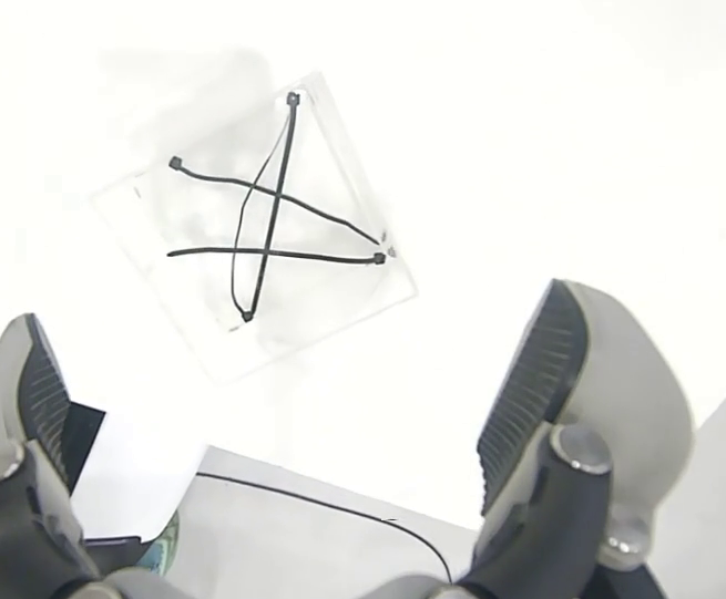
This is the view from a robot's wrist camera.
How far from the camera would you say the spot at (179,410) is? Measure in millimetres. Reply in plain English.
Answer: That's 245 millimeters.
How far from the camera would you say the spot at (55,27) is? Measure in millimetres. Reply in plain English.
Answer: That's 169 millimeters.
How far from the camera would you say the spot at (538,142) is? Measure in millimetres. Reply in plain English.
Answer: That's 227 millimeters.
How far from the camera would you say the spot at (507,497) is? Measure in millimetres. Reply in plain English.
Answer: That's 85 millimeters.
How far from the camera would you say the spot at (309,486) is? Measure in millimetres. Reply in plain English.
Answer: That's 1155 millimeters.
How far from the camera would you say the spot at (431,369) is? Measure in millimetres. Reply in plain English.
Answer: That's 264 millimeters.
